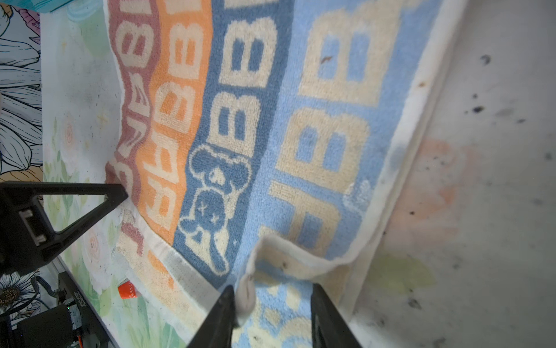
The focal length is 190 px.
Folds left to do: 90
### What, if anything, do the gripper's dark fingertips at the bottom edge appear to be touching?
They appear to be touching or pinching a raised fold of the striped cloth.

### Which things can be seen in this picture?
There is a striped towel-like cloth, a pale patterned surface, dark gripper parts, a small orange-red object, a black-and-white line pattern and a bit of teal at the top left.

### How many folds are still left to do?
There are 90 folds left to do.

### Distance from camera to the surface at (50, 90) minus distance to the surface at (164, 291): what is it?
6.7 inches

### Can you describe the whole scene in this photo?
A striped towel-like cloth in maroon, orange, navy and light blue, with pale letters and a teddy bear design, lies on a pale surface with faint floral colouring. Its lower part is folded up near dark gripper tips at the bottom edge. A black angular part, a small orange-red object and a black-and-white line pattern show on the left.

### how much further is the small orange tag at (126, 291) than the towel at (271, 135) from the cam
4.8 inches

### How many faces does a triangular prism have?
A triangular prism has five faces.

